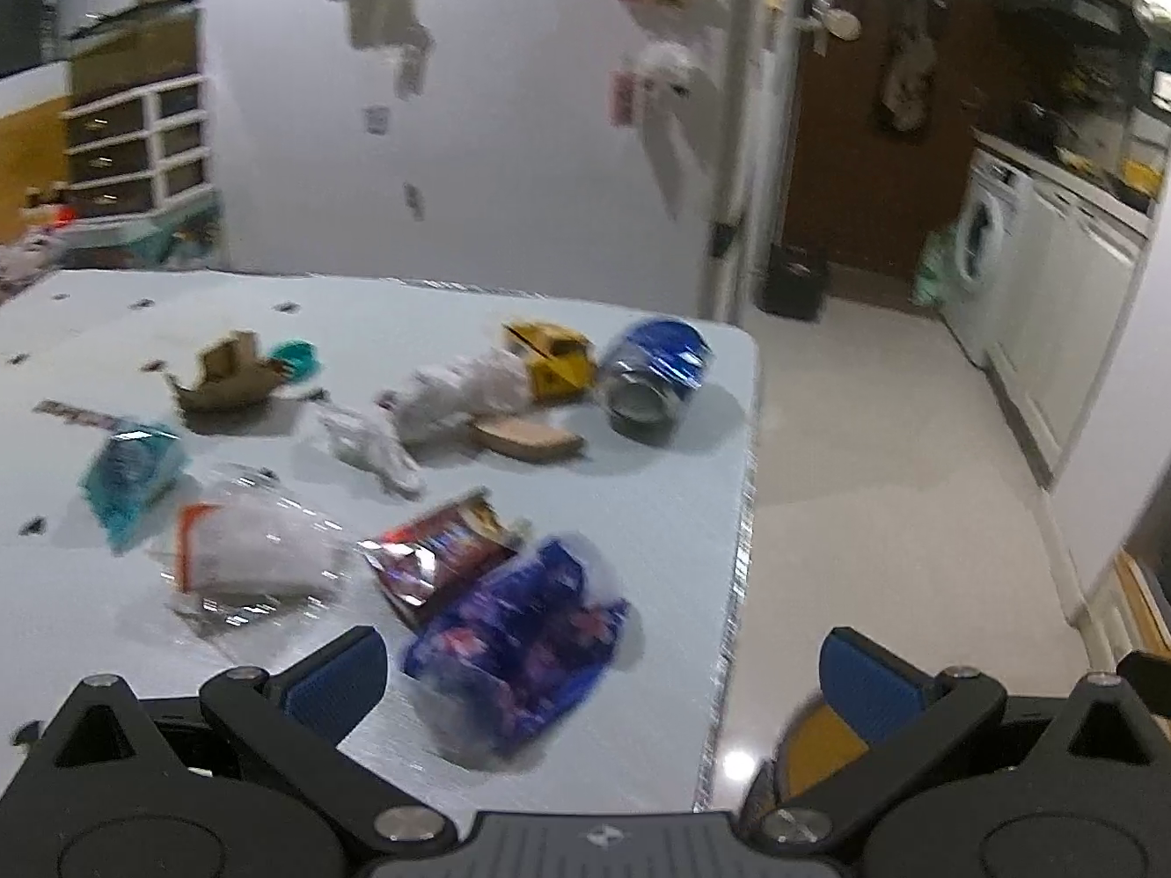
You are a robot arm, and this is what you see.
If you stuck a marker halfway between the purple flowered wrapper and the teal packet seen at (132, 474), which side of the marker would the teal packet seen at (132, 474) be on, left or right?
left
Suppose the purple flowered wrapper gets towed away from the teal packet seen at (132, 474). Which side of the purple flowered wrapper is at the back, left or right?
left
